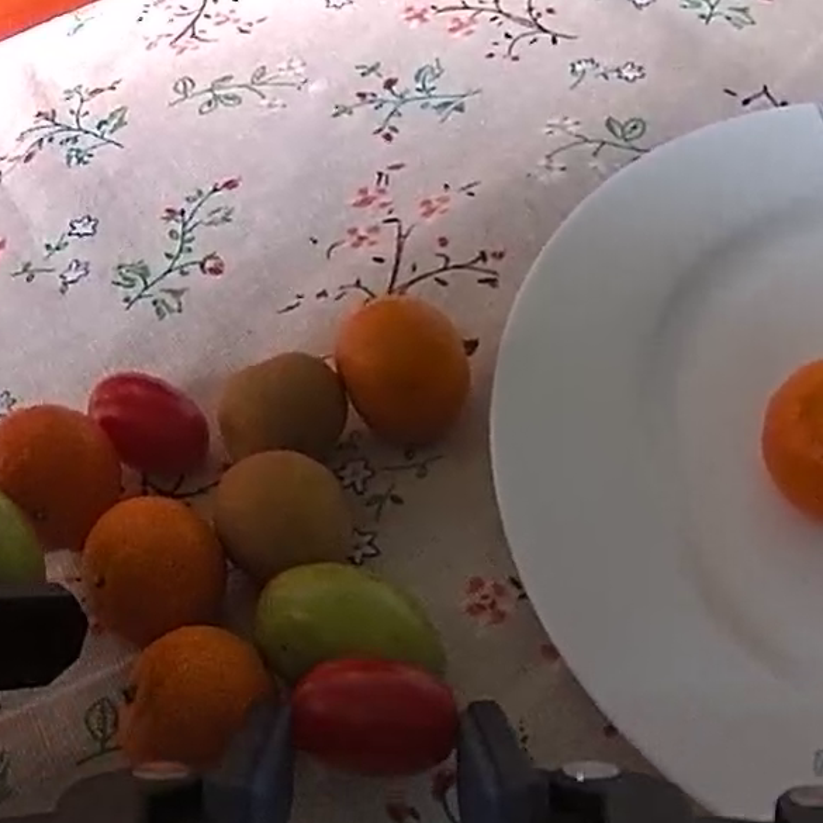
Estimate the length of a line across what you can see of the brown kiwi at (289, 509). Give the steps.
Real size: about 2.5 cm
Endpoints: (216, 528), (343, 496)
Size in the image = sqrt((343 - 216)^2 + (528 - 496)^2) = 131 px
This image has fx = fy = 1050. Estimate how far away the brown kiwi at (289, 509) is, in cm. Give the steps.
Depth = focal length * real size / size in the image = 1050 * 2.5 / 131 = 20.0 cm
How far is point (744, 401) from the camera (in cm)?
21.4
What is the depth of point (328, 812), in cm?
18.2
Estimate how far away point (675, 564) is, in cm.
19.3
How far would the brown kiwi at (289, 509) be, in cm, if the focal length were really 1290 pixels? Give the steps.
Depth = focal length * real size / size in the image = 1290 * 2.5 / 131 = 24.6 cm
